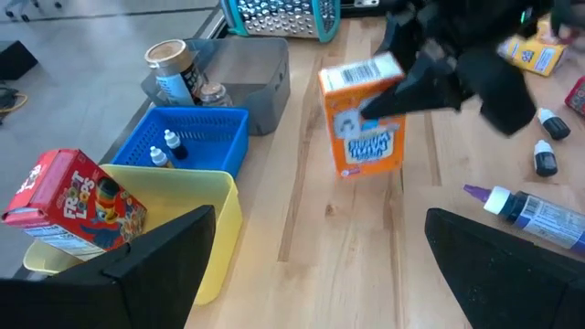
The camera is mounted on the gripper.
For alignment with the red snack box at pixel (x=71, y=208), the direction of travel is left.
Along the gripper's pointing direction, the red snack box at pixel (x=71, y=208) lies ahead of the fingertips by 13.9 cm.
